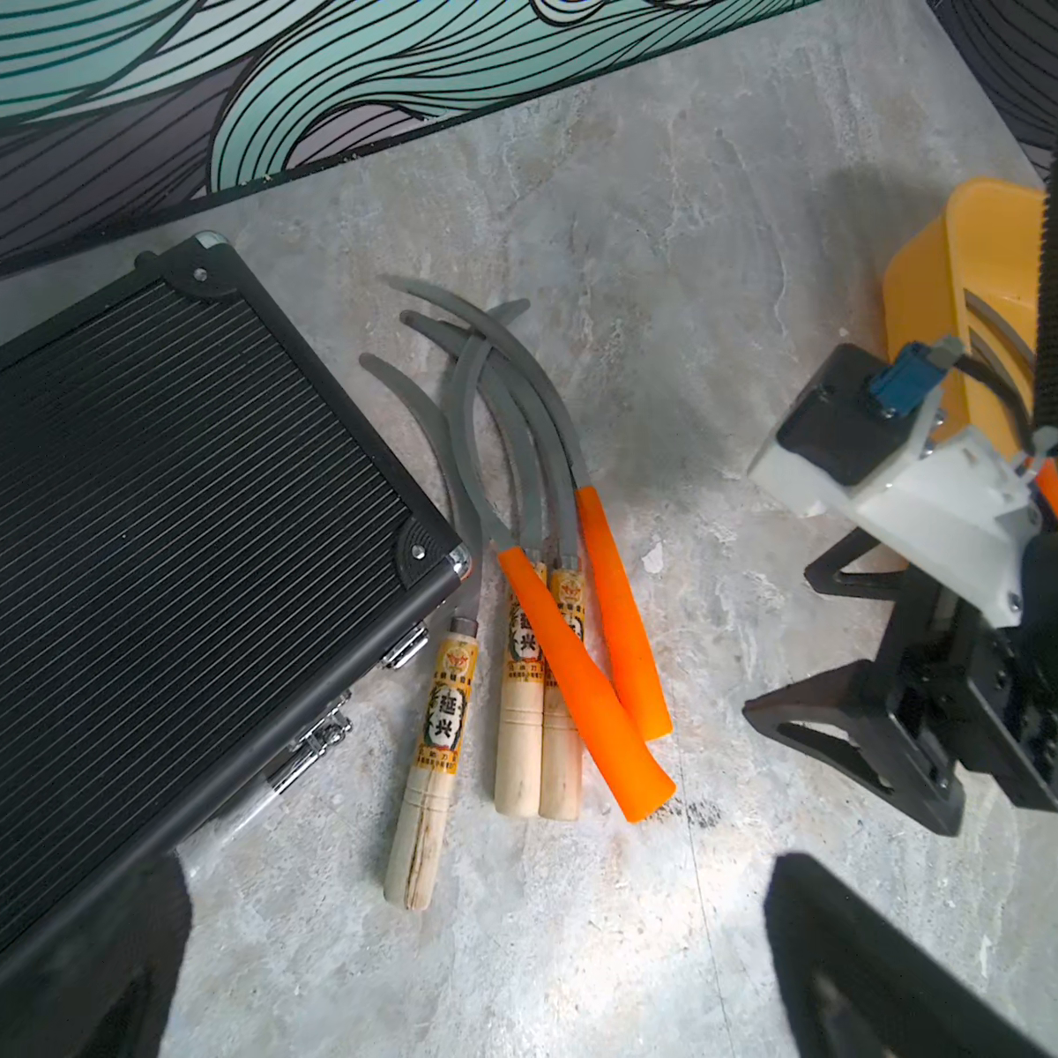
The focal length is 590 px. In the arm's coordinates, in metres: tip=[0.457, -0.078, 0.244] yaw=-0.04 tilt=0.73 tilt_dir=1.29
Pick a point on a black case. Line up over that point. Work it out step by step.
Black case: at (5, 596)
Going straight down, the gripper lands at: (381, 746)
Gap right in the picture ≈ -0.156 m
Gap up in the picture ≈ 0.062 m
Picture right, in the arm's axes = (cos(yaw), sin(yaw)) = (cos(-0.04), sin(-0.04)) = (0.999, -0.040)
Picture up, in the arm's axes = (-sin(yaw), cos(yaw)) = (0.040, 0.999)
Move = gap right · picture right + gap up · picture up = -0.156 · (0.999, -0.040) + 0.062 · (0.040, 0.999) = (-0.153, 0.068) m
Goal = tip + move = (0.457, -0.078) + (-0.153, 0.068) = (0.304, -0.010) m
Length of the move = √((-0.153)² + 0.068²) = 0.167 m
Already lined up (within 0.02 m)? 0.167 ≥ 0.02, so no
